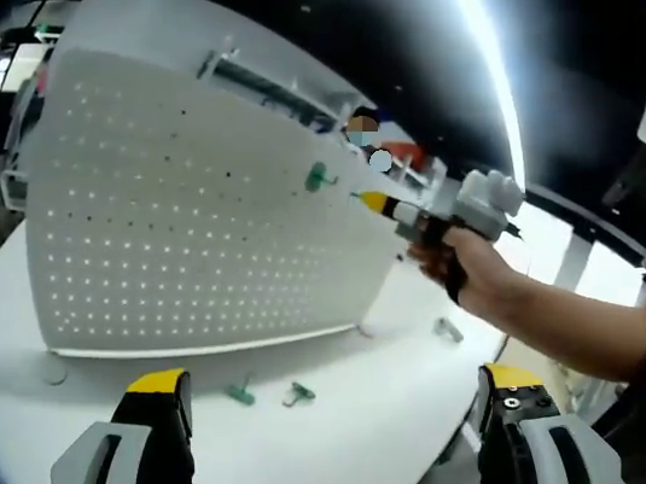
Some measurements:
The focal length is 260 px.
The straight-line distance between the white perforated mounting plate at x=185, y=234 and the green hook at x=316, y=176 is 7.8 in.
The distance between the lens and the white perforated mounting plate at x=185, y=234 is 10.8 in.
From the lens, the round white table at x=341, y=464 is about 9.6 in away.
